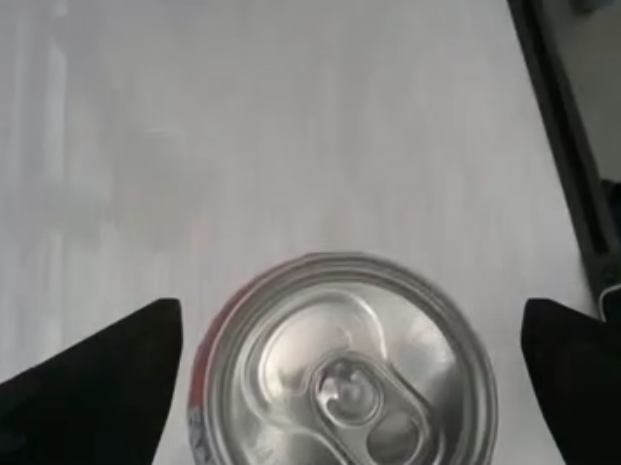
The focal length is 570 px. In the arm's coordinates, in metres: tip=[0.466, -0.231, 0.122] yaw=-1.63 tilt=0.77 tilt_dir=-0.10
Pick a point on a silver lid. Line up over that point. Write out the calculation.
Silver lid: pixel (351, 401)
Where the gripper would land: (348, 321)
Error right in the image ≈ 0.000 m
Error up in the image ≈ -0.015 m
Image right, in the arm's axes = (cos(yaw), sin(yaw)) = (cos(-1.63), sin(-1.63)) = (-0.059, -0.998)
Image up, in the arm's axes = (-sin(yaw), cos(yaw)) = (0.998, -0.059)
Move = error right × image right + error up × image up = 0.000 × (-0.059, -0.998) + (-0.015) × (0.998, -0.059) = (-0.015, 0.001) m
Target = tip + move = (0.466, -0.231) + (-0.015, 0.001) = (0.451, -0.230) m
Length of the move = √((-0.015)² + 0.001²) = 0.015 m
Lined up to begin with (within 0.02 m)? 0.015 < 0.02, so yes
